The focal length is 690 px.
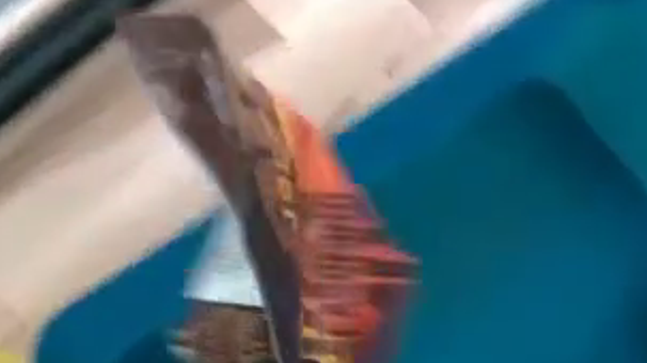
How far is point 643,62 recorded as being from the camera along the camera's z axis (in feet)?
0.986

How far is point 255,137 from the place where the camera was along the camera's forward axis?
0.362ft

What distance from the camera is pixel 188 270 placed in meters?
0.240

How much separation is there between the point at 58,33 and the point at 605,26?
222 mm

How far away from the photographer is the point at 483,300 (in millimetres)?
288

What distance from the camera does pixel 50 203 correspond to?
0.274m

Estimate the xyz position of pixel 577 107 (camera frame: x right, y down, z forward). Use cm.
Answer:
(10.8, -3.0, 32.3)

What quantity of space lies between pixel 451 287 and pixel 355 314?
168 mm

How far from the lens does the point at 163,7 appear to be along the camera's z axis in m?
0.309

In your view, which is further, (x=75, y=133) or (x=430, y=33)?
(x=430, y=33)

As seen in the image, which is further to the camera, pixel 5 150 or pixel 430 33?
pixel 430 33

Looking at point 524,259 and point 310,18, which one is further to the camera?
point 310,18

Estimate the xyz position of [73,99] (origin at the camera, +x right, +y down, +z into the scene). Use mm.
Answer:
(-107, -35, 290)

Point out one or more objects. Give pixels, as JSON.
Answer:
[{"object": "orange snack packet", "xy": [287, 229]}]

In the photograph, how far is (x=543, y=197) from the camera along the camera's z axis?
307 millimetres

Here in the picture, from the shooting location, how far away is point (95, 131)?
0.287 m

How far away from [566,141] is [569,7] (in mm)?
61

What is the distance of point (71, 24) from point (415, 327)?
189mm
